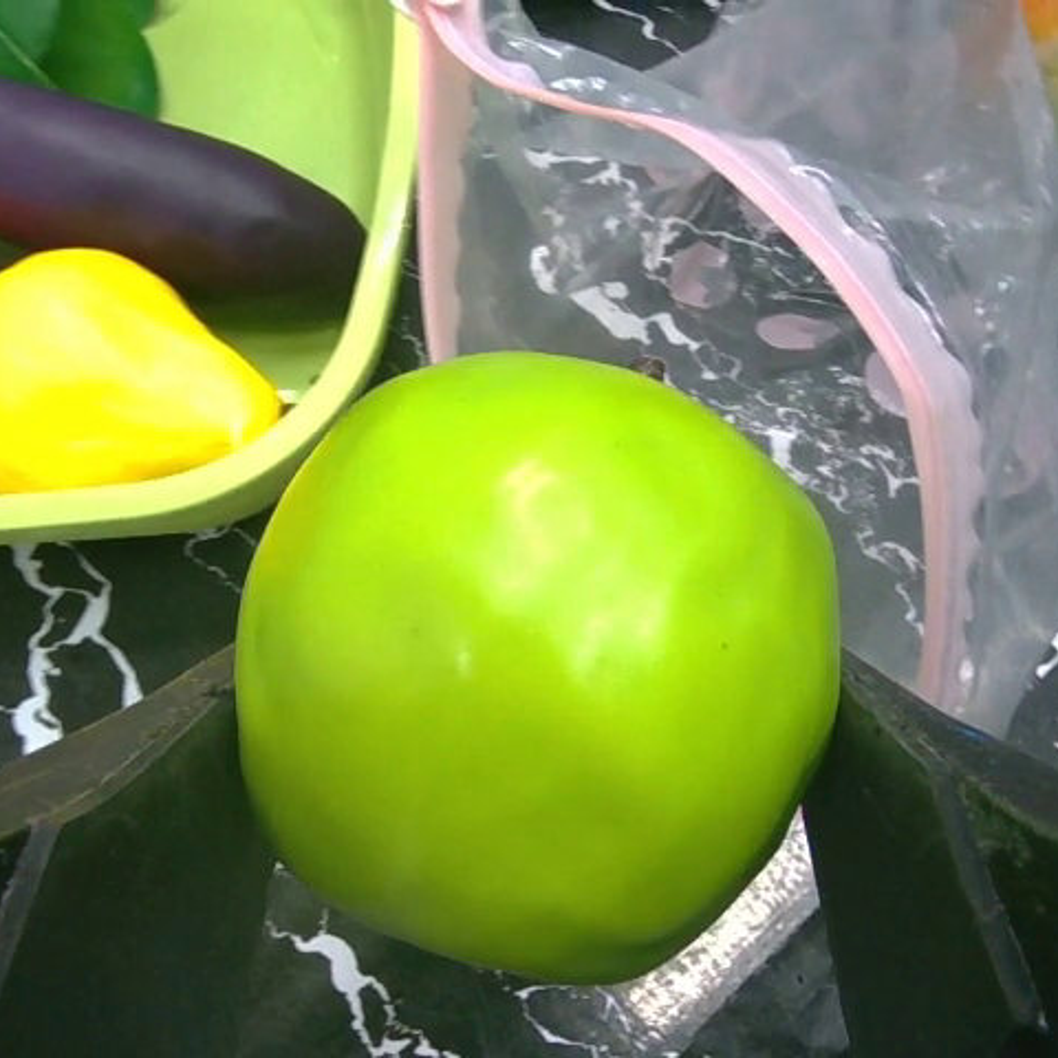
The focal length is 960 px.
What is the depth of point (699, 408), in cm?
11.5
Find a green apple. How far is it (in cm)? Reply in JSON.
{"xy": [541, 649], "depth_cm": 9.2}
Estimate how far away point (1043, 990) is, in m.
0.070
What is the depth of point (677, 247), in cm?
33.4
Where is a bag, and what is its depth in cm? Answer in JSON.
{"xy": [878, 219], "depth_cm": 15.0}
